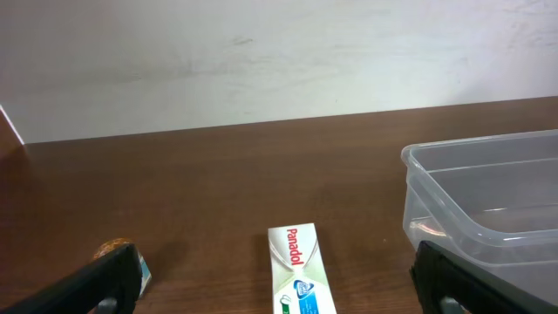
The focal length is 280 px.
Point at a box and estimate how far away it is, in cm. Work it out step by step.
Pixel: (301, 286)
Endpoints: (272, 271), (324, 268)
Size in pixels = √((324 - 272)² + (271 - 268)²) = 52 px
Physical size ≈ 4.6 cm
Distance = focal length × physical size / size in pixels = 280 × 4.6 / 52 = 24.8 cm
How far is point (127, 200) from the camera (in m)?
0.406
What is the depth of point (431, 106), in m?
0.625
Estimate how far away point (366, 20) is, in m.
0.532
